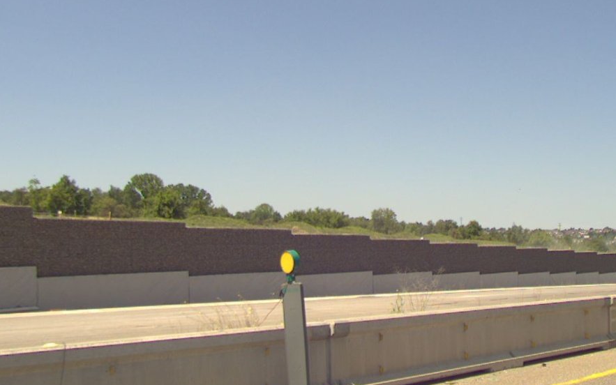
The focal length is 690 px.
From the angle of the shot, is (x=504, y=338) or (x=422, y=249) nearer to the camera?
(x=504, y=338)

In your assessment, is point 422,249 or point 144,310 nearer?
point 144,310

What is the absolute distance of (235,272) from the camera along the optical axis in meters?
47.1

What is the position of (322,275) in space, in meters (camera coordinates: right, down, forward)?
(1.20, 6.29, 53.74)

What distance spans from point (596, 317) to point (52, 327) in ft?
67.1

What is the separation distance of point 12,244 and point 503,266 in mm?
57201

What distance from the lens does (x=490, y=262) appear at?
250ft

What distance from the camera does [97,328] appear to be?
25077 mm

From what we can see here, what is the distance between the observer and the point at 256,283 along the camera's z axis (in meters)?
48.2

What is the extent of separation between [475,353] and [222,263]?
1527 inches

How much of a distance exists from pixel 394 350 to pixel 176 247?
122ft

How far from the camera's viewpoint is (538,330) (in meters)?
9.35

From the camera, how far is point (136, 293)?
40817 mm

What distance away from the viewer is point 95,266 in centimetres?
3924

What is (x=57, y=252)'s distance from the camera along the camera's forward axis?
1480 inches

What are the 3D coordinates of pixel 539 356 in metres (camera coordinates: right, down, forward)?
(3.14, 2.13, 9.12)

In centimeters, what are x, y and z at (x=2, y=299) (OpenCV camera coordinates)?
(-1523, 517, 3495)

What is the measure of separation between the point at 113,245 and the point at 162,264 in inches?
142

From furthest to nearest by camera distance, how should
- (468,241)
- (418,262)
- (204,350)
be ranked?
1. (468,241)
2. (418,262)
3. (204,350)

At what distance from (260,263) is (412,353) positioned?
137 ft

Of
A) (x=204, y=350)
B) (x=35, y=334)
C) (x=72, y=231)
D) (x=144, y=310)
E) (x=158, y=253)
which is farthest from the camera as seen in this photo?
(x=158, y=253)

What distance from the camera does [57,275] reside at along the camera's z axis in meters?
37.5

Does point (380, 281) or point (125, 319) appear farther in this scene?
point (380, 281)
